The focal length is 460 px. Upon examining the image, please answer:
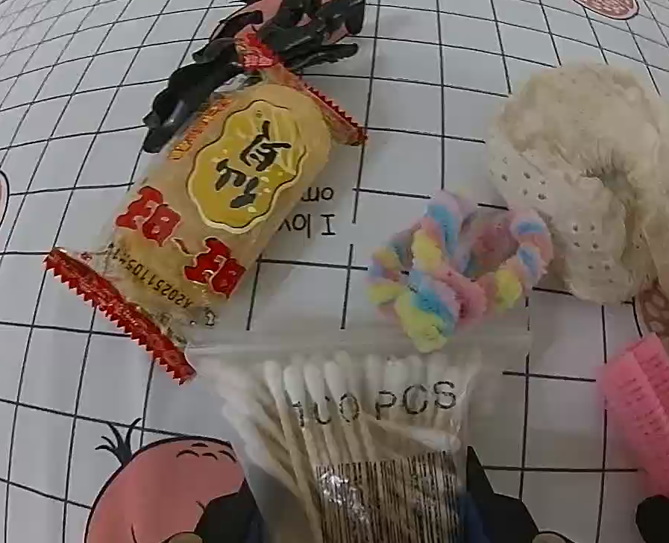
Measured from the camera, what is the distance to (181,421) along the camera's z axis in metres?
0.131

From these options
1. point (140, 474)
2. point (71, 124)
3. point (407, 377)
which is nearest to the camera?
point (407, 377)

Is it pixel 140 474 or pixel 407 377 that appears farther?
pixel 140 474

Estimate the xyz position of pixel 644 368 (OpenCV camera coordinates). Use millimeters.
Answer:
(95, 27, 115)

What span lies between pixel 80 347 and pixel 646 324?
20.2 centimetres

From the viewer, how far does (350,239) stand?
0.503 feet

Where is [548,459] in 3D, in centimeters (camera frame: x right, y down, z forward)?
(7.0, 5.9, 12.8)

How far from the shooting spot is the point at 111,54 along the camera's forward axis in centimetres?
19.2

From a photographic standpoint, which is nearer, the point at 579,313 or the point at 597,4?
the point at 579,313

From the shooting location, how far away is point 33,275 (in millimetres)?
150

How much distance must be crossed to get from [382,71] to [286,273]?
3.81 inches

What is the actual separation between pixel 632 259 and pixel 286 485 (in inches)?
5.07

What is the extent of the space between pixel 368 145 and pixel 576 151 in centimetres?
7.5

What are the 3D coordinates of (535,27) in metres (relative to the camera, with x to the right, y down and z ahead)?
(0.100, -0.130, 0.197)

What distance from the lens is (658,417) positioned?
0.366ft

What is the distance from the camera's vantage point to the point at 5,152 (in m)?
0.174

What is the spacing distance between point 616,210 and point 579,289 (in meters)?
0.031

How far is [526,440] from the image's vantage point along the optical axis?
0.132m

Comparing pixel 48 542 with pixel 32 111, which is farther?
pixel 32 111

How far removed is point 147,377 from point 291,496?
6.8 cm

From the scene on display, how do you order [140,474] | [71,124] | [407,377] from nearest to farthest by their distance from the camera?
[407,377]
[140,474]
[71,124]

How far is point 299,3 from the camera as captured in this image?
17.1cm

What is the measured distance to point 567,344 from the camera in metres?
0.143
